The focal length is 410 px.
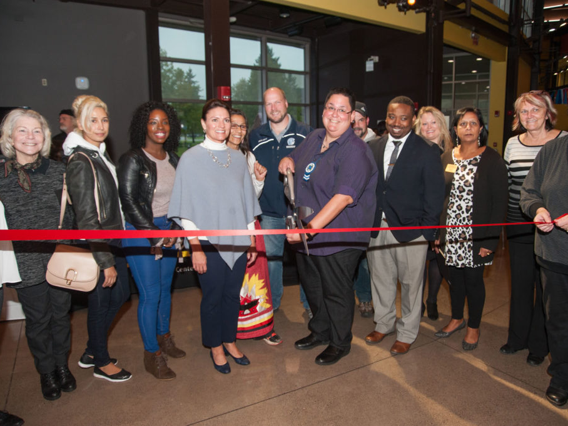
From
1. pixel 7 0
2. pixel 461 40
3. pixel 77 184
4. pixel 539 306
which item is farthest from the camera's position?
pixel 461 40

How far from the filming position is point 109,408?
2.34 meters

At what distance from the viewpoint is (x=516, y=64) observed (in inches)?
453

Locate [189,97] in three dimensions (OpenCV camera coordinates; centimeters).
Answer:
(-225, -276, 972)

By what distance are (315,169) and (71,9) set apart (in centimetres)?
681

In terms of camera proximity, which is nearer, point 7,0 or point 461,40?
point 7,0

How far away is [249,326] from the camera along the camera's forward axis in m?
3.06

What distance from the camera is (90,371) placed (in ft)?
9.02

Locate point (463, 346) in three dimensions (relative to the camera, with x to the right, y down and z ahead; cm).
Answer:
(132, 99, 297)

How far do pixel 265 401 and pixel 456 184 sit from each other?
1.95 metres

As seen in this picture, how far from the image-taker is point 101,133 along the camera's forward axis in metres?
2.40

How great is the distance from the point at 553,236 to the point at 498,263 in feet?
11.0

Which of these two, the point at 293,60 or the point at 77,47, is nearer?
the point at 77,47

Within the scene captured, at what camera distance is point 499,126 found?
12028 millimetres

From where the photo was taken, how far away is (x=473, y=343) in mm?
2951

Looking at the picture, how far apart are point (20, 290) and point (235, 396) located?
1341 millimetres

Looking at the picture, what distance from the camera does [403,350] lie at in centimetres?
289

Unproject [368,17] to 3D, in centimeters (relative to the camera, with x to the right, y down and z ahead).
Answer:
(147, -338, 701)

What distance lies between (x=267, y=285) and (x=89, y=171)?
150 centimetres

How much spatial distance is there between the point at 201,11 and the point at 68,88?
11.4 ft

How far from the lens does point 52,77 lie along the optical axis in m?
7.05

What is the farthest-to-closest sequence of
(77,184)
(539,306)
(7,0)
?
(7,0) > (539,306) > (77,184)

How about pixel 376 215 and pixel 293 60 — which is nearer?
pixel 376 215
